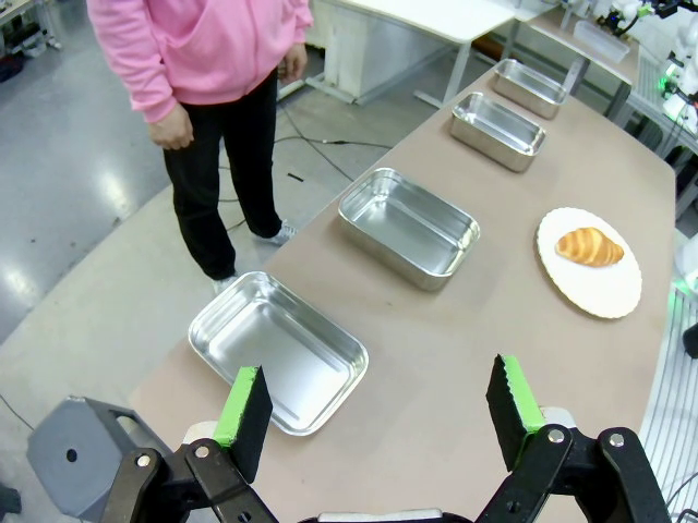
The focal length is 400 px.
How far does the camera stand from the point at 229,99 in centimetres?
82.3

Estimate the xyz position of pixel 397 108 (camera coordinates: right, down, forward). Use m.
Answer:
(0.295, -0.969, 2.268)

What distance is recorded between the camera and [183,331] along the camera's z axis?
1426 millimetres

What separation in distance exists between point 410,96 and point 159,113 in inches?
78.39

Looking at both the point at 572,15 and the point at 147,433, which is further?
the point at 572,15

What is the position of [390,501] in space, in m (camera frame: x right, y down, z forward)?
(0.047, 0.262, 0.388)

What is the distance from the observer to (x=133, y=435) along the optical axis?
112.3 cm

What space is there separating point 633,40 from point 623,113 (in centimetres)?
72.0

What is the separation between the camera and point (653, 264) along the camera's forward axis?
2.031 ft

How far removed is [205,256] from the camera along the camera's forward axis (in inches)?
52.87

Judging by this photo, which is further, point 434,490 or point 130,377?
point 130,377

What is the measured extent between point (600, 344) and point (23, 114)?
3.498 metres

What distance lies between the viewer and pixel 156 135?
2.458 ft

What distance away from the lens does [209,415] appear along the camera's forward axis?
419mm

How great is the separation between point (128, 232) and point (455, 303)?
1625 millimetres

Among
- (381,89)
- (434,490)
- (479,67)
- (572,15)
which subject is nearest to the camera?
(434,490)

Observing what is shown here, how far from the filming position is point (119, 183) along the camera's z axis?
1792 millimetres
